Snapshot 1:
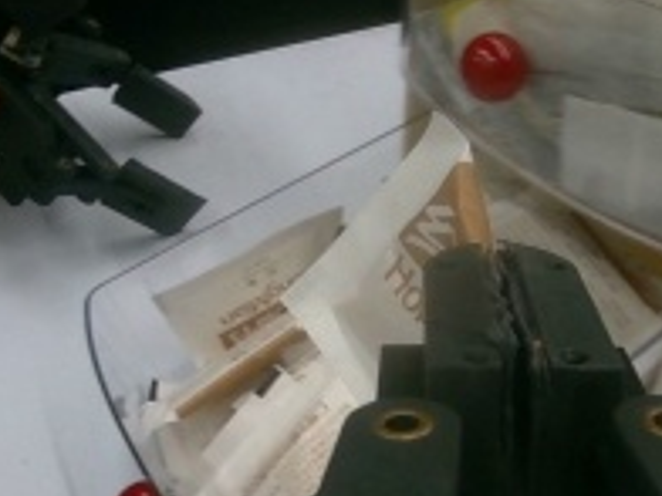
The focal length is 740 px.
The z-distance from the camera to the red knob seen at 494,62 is 7 inches.
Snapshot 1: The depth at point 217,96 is 17 inches.
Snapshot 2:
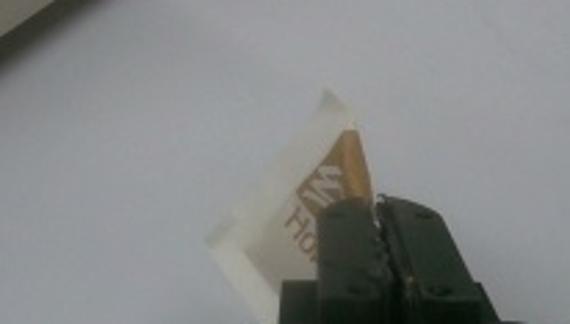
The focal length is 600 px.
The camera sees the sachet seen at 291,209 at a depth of 5 inches.
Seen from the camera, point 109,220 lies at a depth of 8 inches.
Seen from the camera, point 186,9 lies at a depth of 12 inches.
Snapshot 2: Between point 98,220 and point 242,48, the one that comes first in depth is point 98,220.
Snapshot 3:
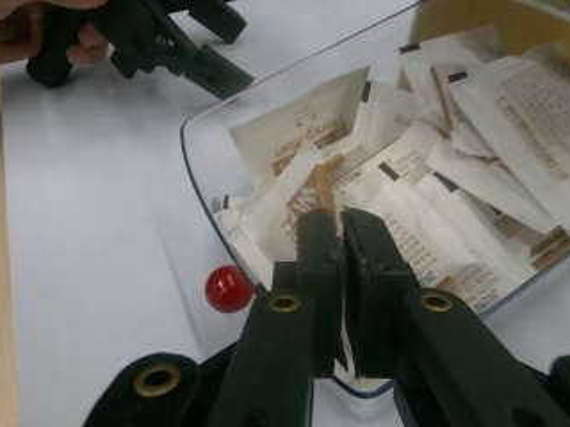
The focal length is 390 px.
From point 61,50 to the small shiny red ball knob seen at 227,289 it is 8 inches.
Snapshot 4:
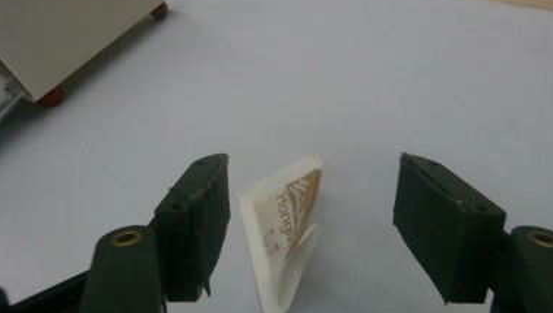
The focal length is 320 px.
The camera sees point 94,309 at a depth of 2 inches.
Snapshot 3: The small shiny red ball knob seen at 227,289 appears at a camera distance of 5 inches.
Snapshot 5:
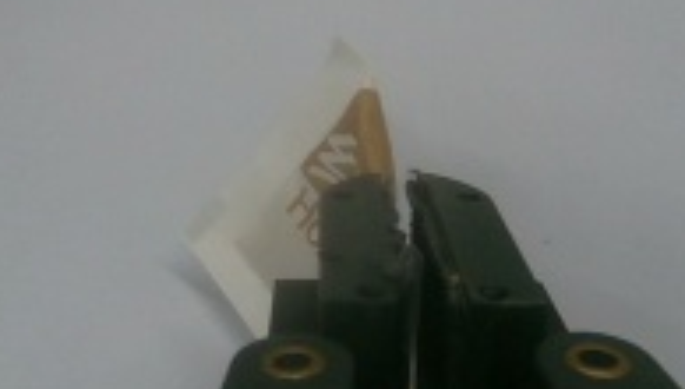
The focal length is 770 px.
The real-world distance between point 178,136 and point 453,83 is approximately 3 inches.
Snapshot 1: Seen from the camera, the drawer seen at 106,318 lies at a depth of 9 inches.
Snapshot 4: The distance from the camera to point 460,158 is 7 inches.
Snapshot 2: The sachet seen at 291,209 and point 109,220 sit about 4 inches from each other.
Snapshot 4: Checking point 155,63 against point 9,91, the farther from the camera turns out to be point 155,63.
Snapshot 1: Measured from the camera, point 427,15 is 9 inches away.
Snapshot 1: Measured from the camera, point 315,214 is 10 inches away.
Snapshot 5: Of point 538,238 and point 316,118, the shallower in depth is point 316,118.
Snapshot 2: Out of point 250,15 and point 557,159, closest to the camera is point 557,159.
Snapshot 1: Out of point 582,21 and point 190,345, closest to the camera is point 582,21.
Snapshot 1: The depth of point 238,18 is 20 inches.
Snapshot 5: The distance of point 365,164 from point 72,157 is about 3 inches.
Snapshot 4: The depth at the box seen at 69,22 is 8 inches.
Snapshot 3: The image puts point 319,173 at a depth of 5 inches.
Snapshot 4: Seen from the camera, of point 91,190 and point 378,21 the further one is point 378,21.
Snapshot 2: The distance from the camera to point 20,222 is 8 inches.
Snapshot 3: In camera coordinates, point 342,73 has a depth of 7 inches.
